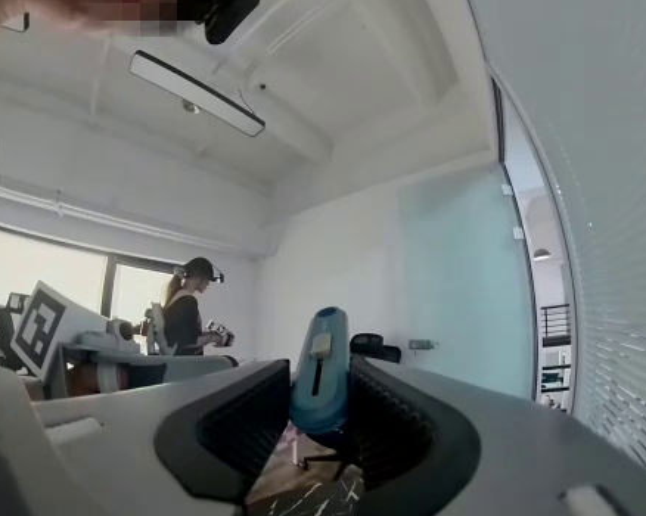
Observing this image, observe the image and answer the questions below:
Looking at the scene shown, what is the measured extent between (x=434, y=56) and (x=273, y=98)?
1.761 metres

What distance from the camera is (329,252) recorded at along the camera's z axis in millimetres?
2466

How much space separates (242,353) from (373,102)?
380.4 cm

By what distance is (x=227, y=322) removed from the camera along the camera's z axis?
119.34 inches

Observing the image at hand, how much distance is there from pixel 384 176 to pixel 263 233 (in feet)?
6.400

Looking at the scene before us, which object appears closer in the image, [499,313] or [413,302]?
[499,313]

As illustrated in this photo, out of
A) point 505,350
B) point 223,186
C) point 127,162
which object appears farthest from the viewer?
point 223,186

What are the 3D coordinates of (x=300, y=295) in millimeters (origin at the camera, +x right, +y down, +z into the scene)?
(-276, 456, 2669)

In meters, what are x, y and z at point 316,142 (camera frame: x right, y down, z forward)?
(-0.087, -1.487, 2.669)

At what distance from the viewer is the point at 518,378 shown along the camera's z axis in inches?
45.48

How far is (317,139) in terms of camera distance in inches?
105.93

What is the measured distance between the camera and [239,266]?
3299 millimetres

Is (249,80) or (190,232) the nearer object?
(249,80)

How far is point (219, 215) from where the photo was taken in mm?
2851

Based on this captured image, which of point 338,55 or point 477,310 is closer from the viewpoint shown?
point 477,310

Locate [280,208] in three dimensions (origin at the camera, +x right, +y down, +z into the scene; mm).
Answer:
(-635, -745, 3288)

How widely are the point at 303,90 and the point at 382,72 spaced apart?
0.880 m

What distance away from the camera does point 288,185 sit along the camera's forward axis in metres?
3.303

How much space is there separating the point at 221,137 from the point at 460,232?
9.590ft

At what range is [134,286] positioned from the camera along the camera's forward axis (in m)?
2.436

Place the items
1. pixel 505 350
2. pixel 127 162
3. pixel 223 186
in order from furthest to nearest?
pixel 223 186 → pixel 127 162 → pixel 505 350

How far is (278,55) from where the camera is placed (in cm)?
168.7

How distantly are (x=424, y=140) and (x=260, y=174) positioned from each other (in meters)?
2.423
